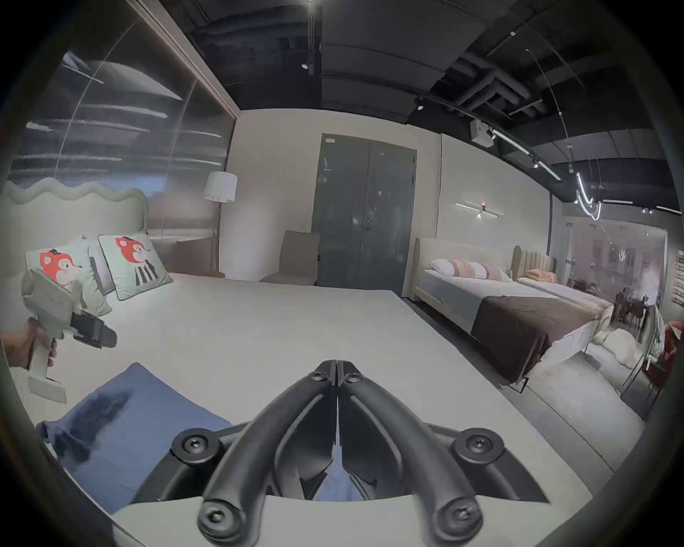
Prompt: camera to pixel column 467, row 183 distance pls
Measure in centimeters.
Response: Estimated at 276cm.

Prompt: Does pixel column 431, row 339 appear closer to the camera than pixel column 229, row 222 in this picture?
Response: yes

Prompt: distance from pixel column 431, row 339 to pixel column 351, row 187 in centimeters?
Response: Roughly 247cm in a straight line.

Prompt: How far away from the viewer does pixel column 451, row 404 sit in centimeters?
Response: 37cm, roughly.

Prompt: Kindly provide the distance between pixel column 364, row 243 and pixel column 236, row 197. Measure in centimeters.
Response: Around 199cm.

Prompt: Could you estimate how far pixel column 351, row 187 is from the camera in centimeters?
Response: Approximately 267cm.

